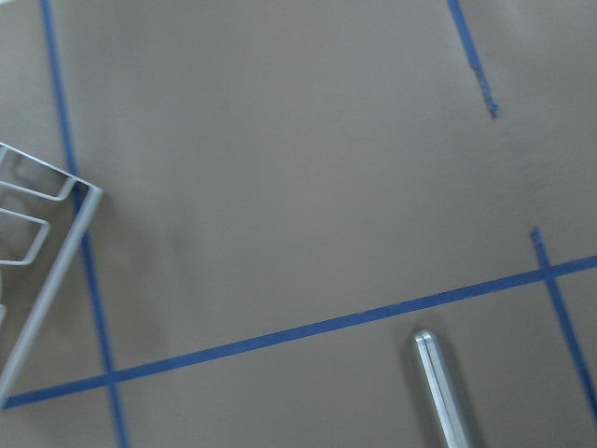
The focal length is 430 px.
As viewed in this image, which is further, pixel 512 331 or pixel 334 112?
pixel 334 112

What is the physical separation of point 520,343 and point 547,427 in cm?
7.2

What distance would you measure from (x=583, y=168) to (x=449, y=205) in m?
0.129

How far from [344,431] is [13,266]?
366 millimetres

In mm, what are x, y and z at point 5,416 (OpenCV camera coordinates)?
(-286, 185, 419)

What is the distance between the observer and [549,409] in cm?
37.2

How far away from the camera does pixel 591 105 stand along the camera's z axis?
0.413m

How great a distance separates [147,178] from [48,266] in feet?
0.438

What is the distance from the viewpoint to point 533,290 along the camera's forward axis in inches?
15.38

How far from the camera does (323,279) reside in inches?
16.22

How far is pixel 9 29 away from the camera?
1.606 feet

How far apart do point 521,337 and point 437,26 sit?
1.024ft

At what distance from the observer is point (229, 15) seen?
46.5 centimetres

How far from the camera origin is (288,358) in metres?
0.403

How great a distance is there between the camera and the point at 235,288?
0.418 metres

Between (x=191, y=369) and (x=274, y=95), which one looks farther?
(x=274, y=95)

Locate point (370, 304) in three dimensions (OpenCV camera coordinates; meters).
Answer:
(0.067, 0.073, 0.404)

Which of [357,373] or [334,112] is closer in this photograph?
[357,373]

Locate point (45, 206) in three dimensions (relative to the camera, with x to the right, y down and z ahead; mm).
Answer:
(-263, -21, 449)

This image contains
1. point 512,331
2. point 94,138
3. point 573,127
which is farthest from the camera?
point 94,138

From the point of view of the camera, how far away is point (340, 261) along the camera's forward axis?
0.413 m

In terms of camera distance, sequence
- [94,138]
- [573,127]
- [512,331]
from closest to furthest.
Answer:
[512,331], [573,127], [94,138]

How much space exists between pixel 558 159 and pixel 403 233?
0.530 ft
